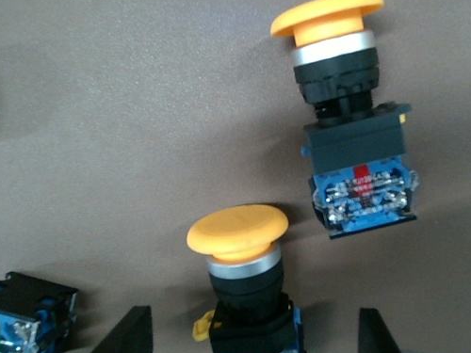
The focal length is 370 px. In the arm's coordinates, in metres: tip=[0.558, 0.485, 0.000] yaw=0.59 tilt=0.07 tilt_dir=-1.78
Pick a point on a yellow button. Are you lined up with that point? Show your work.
Yellow button: at (330, 17)
Spot straight below the gripper: (259, 316)
Offset right in the picture ≈ 0.027 m
Offset up in the picture ≈ 0.120 m
Picture right, in the arm's axes = (cos(yaw), sin(yaw)) = (cos(0.59), sin(0.59)) = (0.831, 0.556)
Picture up, in the arm's axes = (-sin(yaw), cos(yaw)) = (-0.556, 0.831)
Move = offset right * picture right + offset up * picture up = 0.027 * (0.831, 0.556) + 0.120 * (-0.556, 0.831) = (-0.044, 0.115) m
New position = tip + move = (0.558, 0.485) + (-0.044, 0.115) = (0.514, 0.600) m
Length of the move = sqrt((-0.044)^2 + 0.115^2) = 0.123 m
Lined up (within 0.02 m)? 0.123 >= 0.02, so no
